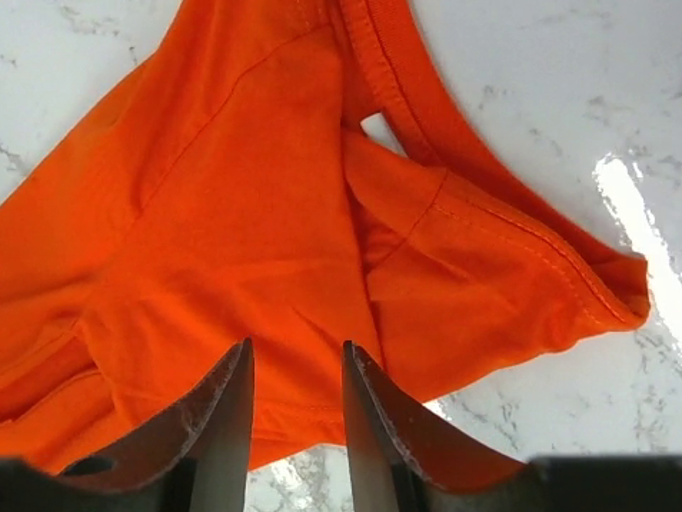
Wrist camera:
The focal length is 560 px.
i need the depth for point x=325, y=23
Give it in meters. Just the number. 0.233
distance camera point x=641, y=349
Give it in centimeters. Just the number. 23.0
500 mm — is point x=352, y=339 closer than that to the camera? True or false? true
